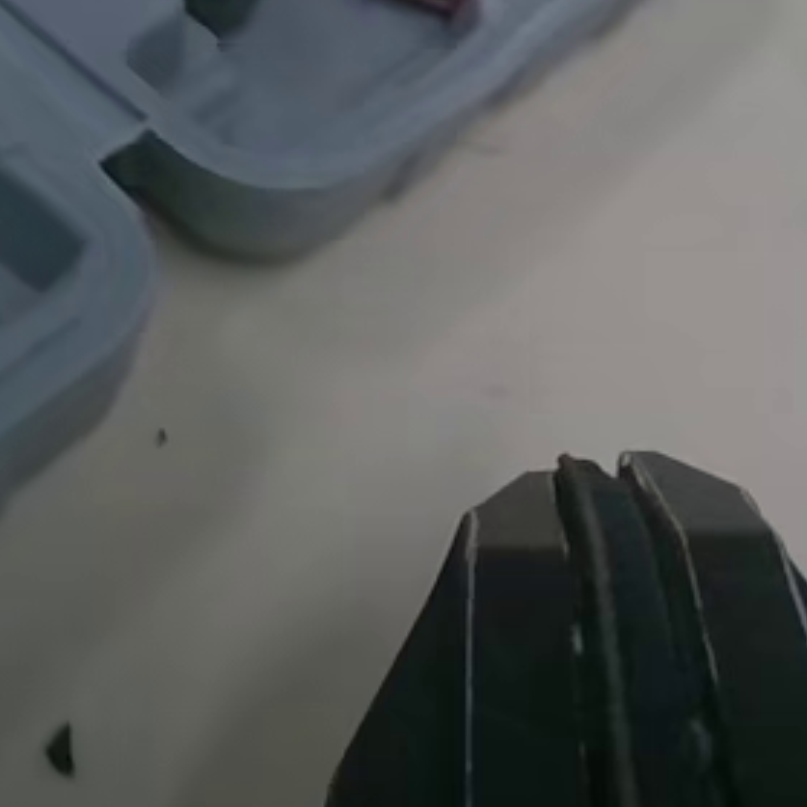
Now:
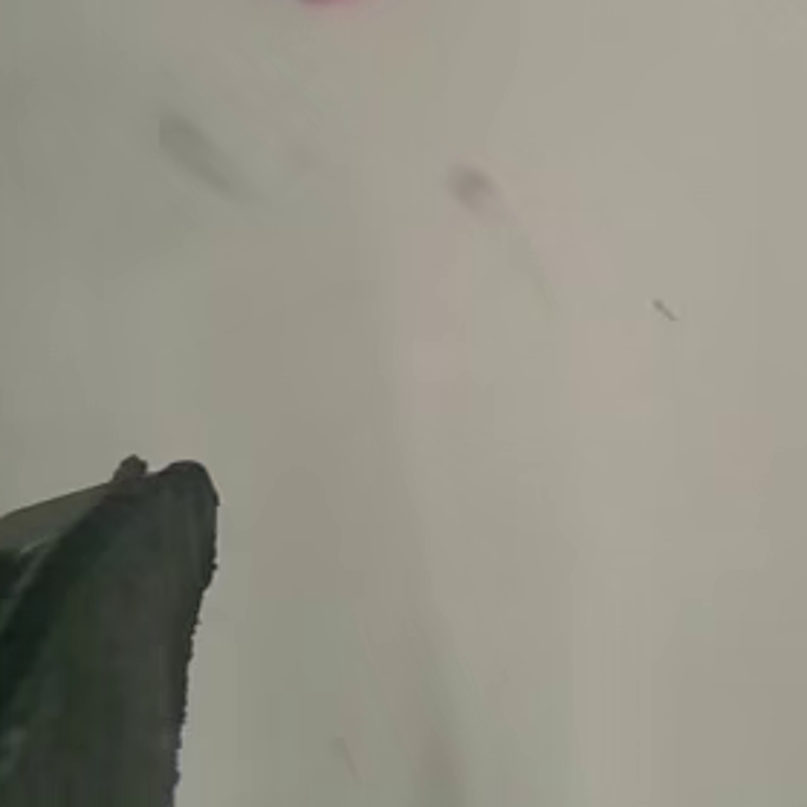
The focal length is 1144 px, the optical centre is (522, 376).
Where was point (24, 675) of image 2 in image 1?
on the gripper
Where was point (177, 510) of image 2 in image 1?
on the gripper
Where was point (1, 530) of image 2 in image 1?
on the gripper
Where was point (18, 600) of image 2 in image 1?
on the gripper
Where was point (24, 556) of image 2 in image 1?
on the gripper
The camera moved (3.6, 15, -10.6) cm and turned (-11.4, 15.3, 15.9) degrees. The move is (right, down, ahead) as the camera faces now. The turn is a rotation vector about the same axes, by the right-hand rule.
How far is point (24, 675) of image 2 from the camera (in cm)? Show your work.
Match in image 1: it moves with the camera, so can't triangulate
Depth by eye ≈ 6.2 cm
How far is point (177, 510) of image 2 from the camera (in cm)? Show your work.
Match in image 1: it moves with the camera, so can't triangulate
Depth by eye ≈ 9.2 cm
